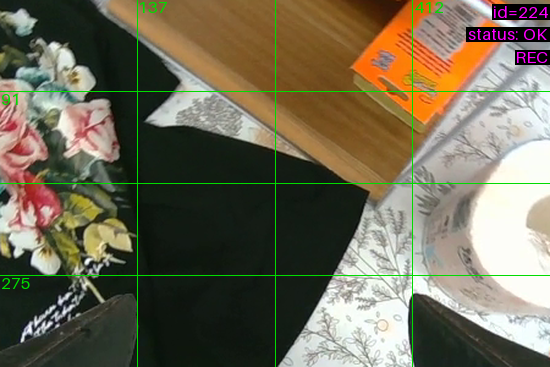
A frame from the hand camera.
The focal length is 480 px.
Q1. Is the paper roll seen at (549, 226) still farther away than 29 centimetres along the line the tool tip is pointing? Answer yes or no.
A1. No

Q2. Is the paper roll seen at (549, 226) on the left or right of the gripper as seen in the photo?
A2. right

